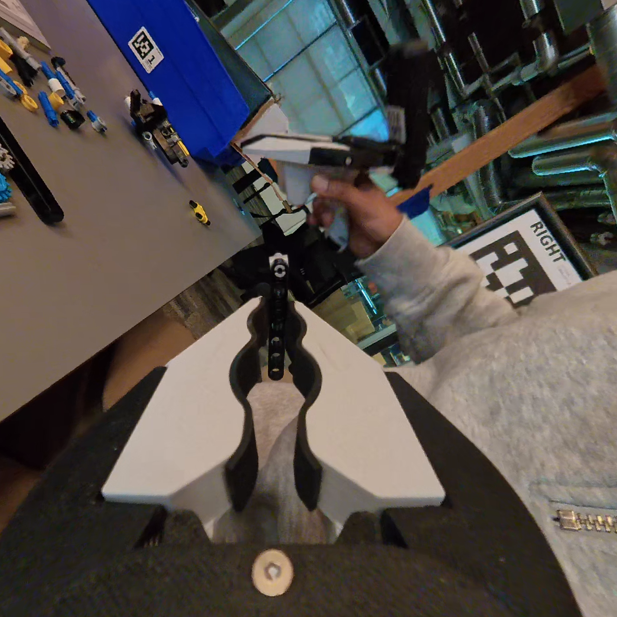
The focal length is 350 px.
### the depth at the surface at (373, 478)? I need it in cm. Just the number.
6.6

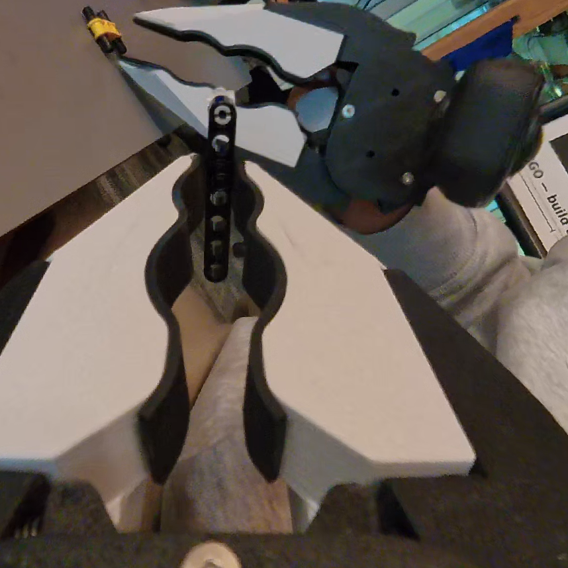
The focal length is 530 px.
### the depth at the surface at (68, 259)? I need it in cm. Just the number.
9.2

